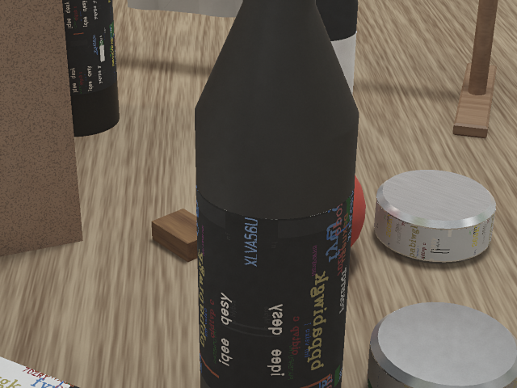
the can near 434,216 compared to the spot at 216,364, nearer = spot at 216,364
spatial distance the can near 434,216 to the spot at 216,364 (centimetres) = 24.2
the spot at 308,315 range from camera (centimetres) = 46.2
closer: the block near 177,234 or the spot at 311,271 = spot at 311,271
